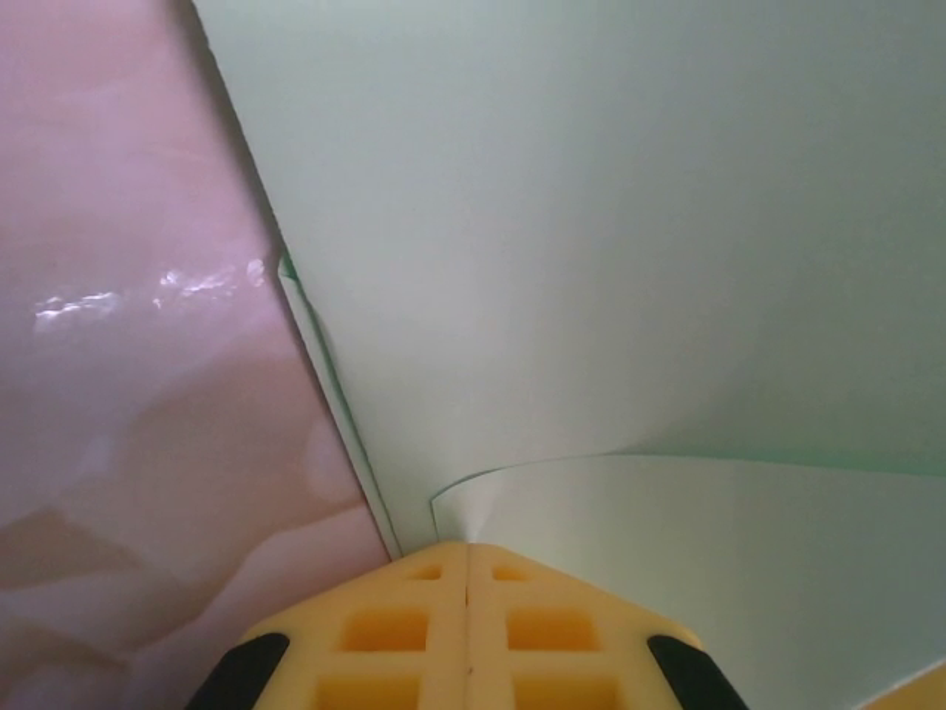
Relative to the gripper, the paper at column 621, row 266 is on the right.
To be level with the paper at column 621, row 266, the gripper must still advance 20 millimeters.
From the wrist cam's viewpoint, getting the tool on the paper at column 621, row 266 means going up.
